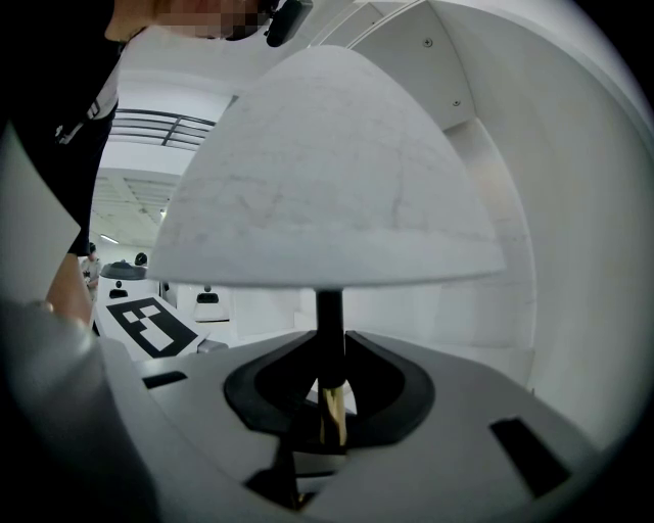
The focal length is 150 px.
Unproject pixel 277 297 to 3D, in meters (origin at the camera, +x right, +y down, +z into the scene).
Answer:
(-0.198, 0.149, 0.545)

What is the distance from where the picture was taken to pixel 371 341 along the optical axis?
3.38 inches

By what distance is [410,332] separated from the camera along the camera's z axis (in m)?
0.284

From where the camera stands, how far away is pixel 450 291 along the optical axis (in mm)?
237

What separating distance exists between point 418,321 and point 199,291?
4.452 ft

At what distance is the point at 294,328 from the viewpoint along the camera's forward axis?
0.554m

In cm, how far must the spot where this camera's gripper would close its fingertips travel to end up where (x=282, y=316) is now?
50.2

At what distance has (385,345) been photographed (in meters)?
0.080

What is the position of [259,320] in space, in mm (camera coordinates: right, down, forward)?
(-252, 220, 493)

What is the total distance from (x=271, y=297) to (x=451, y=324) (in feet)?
1.744

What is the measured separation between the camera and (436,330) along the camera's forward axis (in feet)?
0.799

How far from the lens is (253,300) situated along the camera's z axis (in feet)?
1.614

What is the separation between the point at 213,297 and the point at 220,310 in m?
0.110

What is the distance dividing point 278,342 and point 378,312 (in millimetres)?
308

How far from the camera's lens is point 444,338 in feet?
0.755

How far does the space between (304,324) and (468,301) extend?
1.564 feet

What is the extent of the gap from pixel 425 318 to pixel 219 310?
4.325 ft

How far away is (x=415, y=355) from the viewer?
6.6 cm

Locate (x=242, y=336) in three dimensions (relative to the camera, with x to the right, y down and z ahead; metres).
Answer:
(-0.301, 0.270, 0.452)
